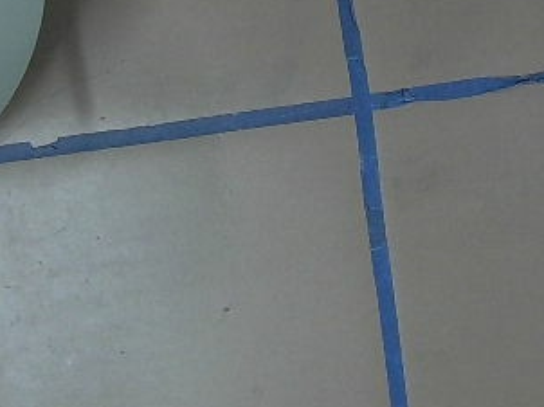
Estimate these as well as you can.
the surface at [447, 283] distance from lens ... 19.1 inches
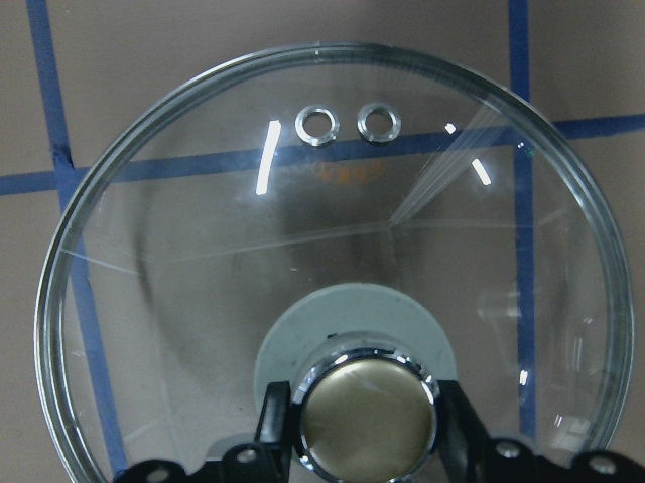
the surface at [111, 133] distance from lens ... 9.2 inches
